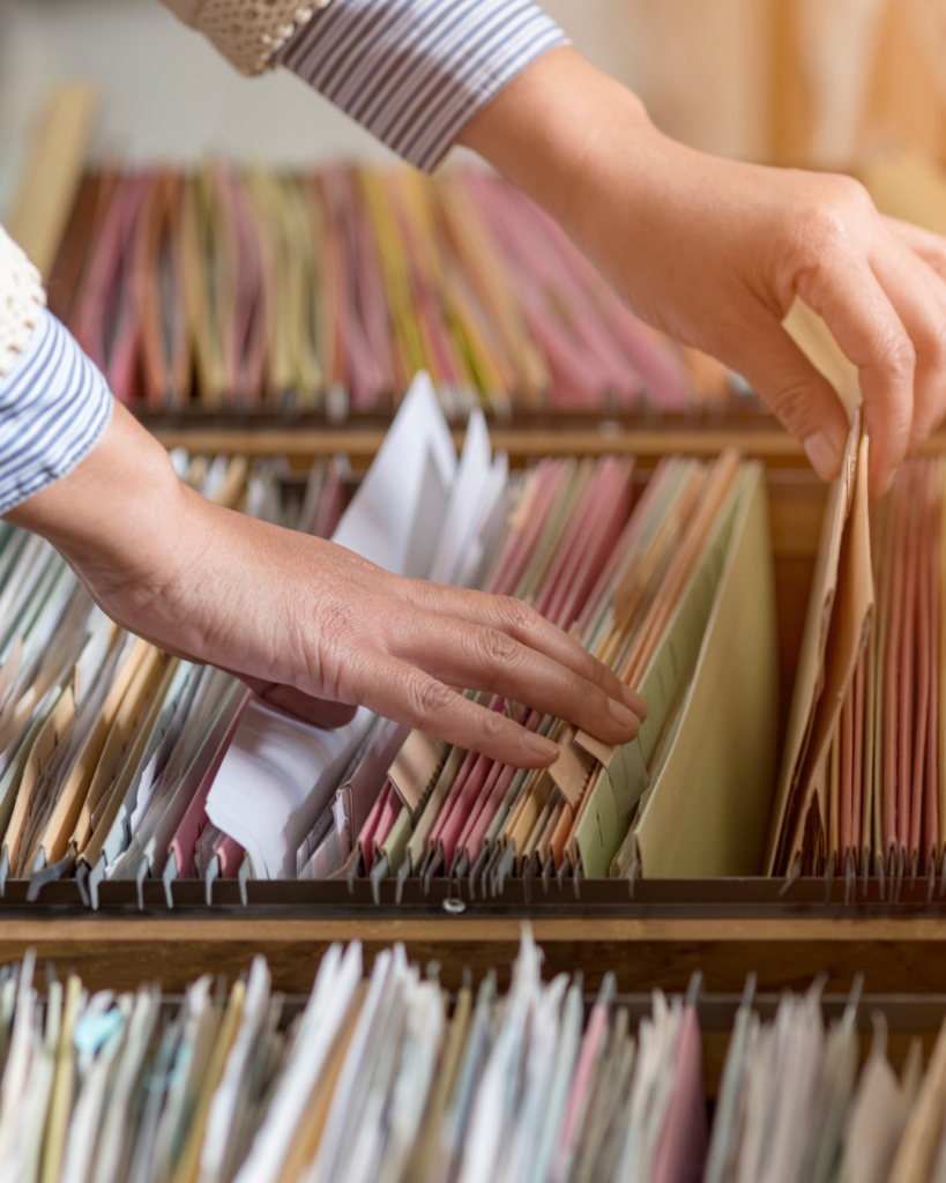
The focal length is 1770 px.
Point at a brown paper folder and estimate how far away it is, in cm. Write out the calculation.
Pixel: (827, 657)
Edges: (784, 871), (858, 424)
Span in the image = √((858 - 784)² + (871 - 424)²) = 453 px
True span ≈ 16.0 cm
Depth = focal length × true span / span in the image = 1770 × 16.0 / 453 = 62.5 cm
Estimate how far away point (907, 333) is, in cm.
71.2
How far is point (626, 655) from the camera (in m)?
0.700
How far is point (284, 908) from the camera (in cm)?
60.5
